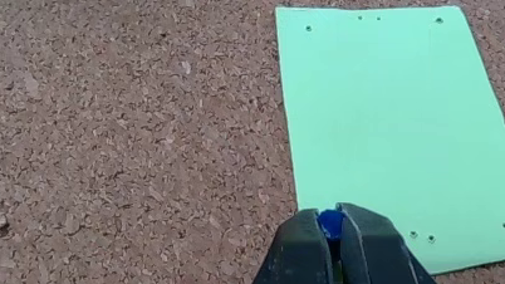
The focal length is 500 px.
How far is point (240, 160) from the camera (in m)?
0.117
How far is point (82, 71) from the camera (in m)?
0.131
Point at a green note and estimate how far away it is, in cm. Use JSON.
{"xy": [397, 127], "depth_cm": 12.1}
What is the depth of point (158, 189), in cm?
11.3
